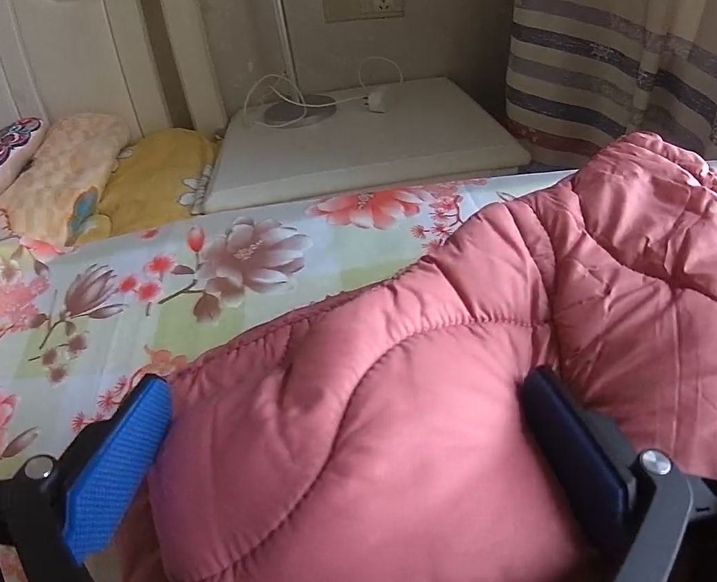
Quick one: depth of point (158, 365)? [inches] 8.5
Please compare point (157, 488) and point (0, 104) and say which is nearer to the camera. point (157, 488)
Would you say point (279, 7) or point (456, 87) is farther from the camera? point (456, 87)
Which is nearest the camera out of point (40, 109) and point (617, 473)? point (617, 473)
